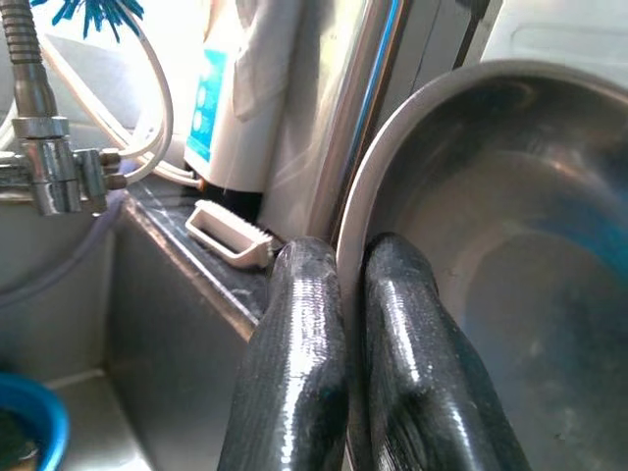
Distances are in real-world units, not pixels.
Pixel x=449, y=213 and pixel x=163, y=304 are twenty-five centimetres apart.
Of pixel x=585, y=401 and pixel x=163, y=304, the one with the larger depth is pixel x=163, y=304.
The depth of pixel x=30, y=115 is nineteen centimetres.
